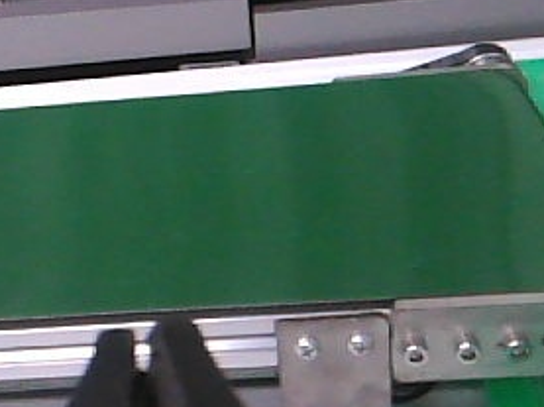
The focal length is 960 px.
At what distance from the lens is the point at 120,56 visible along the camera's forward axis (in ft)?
1.984

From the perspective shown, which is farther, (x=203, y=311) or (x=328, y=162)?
(x=328, y=162)

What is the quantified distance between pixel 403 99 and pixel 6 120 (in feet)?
0.552

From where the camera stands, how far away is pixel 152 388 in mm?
97

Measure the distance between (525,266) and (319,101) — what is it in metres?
0.129

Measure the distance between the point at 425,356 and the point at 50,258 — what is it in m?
0.124

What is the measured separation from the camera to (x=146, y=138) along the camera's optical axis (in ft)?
1.279

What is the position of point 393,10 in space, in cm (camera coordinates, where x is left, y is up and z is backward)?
(-7.4, 11.9, -60.5)

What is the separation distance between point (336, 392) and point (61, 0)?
35.3cm

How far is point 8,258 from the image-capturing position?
1.062 ft

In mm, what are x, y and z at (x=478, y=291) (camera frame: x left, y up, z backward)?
(-60, -25, -299)

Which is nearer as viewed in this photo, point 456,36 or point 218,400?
point 218,400

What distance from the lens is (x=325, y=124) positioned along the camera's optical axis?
392mm

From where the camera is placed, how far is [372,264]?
12.32 inches

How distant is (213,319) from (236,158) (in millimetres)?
93

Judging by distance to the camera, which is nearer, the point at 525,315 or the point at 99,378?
the point at 99,378

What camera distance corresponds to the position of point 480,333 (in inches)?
11.65

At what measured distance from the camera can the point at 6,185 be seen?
364 mm

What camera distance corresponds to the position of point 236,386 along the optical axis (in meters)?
0.323

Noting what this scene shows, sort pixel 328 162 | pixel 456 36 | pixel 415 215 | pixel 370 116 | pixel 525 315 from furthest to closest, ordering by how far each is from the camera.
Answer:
pixel 456 36 > pixel 370 116 > pixel 328 162 > pixel 415 215 > pixel 525 315

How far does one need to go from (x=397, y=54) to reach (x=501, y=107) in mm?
221

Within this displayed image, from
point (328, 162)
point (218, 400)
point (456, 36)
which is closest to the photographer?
point (218, 400)

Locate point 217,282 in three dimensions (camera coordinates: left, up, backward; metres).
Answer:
(0.017, -0.025, -0.309)
